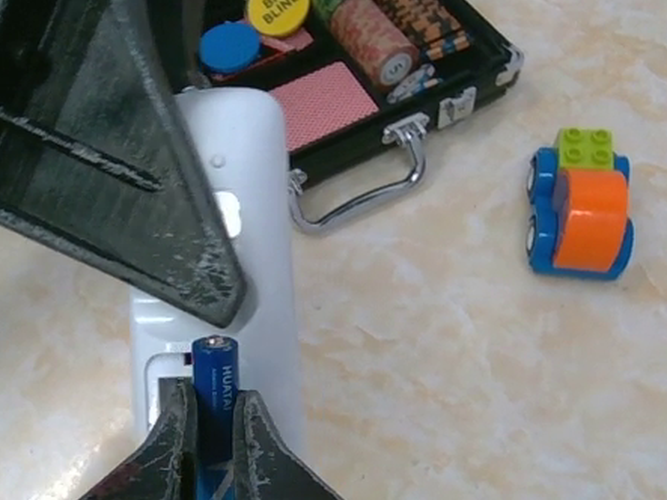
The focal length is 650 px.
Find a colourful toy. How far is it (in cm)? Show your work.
Pixel: (577, 182)
Edges: (530, 202), (626, 204)
Size in pixels = √((626 - 530)² + (204 - 202)²) = 96 px
True size ≈ 6.1 cm
Distance = focal length · true size / size in pixels = 650 · 6.1 / 96 = 41.3 cm
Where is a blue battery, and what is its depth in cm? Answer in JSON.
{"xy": [217, 386], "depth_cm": 14.1}
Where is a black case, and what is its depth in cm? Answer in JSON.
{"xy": [479, 70], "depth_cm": 45.4}
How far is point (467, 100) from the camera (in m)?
0.45
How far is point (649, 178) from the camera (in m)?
0.44
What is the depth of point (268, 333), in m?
0.16
